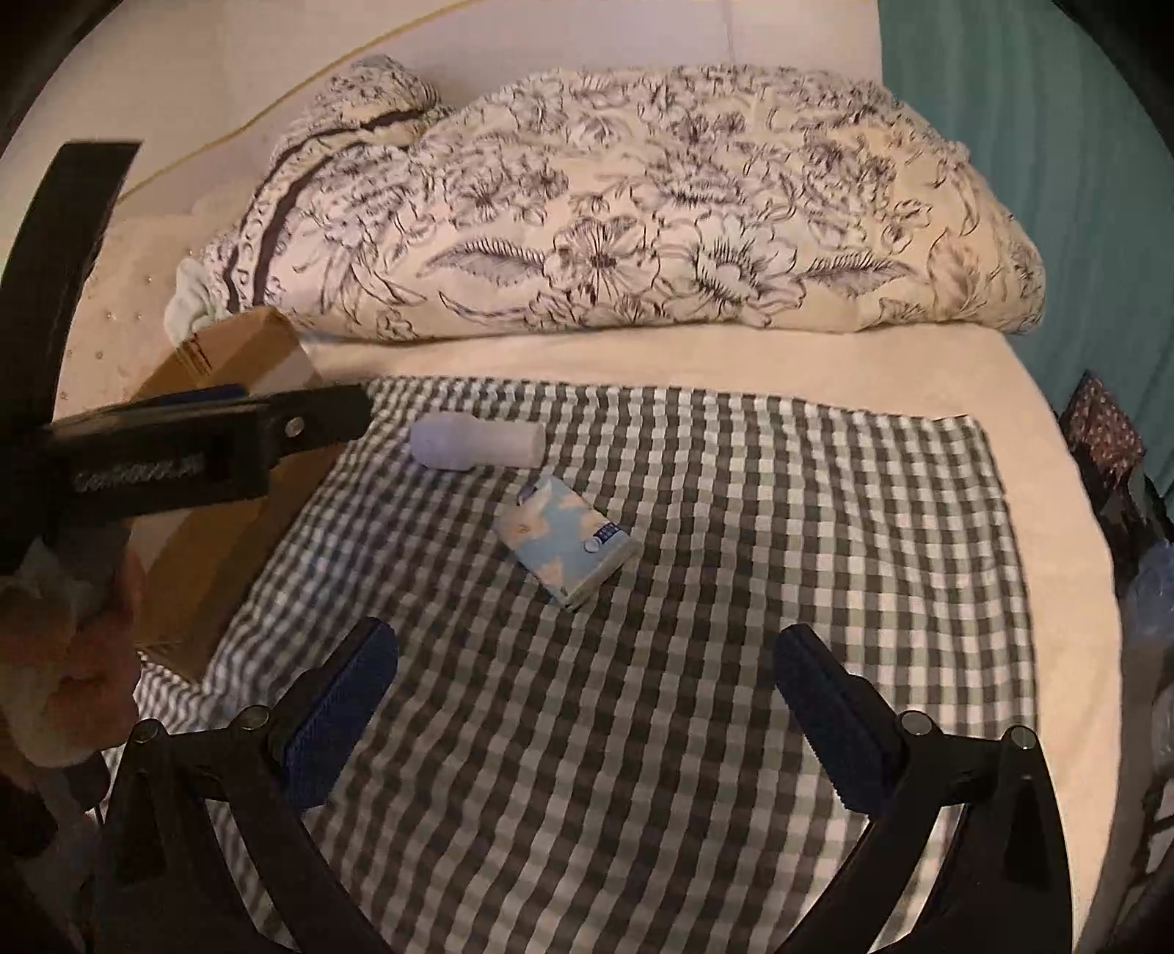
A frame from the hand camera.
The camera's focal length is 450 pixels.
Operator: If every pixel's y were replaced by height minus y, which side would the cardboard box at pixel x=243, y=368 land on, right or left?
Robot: left
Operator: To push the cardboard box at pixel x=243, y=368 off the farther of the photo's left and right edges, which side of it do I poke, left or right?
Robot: left
